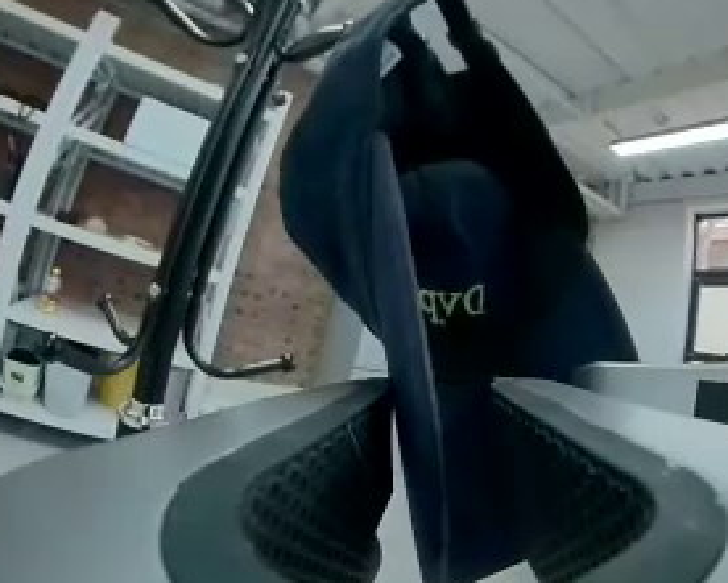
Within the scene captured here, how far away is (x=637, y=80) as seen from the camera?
2.03 meters

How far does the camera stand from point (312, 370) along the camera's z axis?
2.91 meters

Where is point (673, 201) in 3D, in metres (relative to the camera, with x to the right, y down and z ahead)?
(3.305, -0.812, 3.415)

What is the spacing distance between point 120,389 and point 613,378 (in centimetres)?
233.7

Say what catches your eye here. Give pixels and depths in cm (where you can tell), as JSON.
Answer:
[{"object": "rack", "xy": [233, 125], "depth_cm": 38.1}, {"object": "brim", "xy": [447, 412]}, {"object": "cap", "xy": [457, 254]}]

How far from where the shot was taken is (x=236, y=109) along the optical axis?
0.38 m

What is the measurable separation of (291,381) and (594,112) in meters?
2.90

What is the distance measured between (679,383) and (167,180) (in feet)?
8.31

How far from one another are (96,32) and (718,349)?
547.2 centimetres

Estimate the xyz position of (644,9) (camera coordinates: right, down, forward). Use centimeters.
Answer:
(148.8, -145.7, 143.1)

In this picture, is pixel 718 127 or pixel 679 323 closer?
pixel 718 127

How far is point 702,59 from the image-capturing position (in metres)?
1.57

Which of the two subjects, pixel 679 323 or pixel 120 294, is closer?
pixel 120 294

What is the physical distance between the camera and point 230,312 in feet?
8.63

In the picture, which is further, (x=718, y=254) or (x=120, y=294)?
(x=718, y=254)

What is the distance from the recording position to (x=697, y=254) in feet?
11.06

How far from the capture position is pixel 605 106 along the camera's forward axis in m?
2.28

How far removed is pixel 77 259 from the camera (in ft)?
7.11
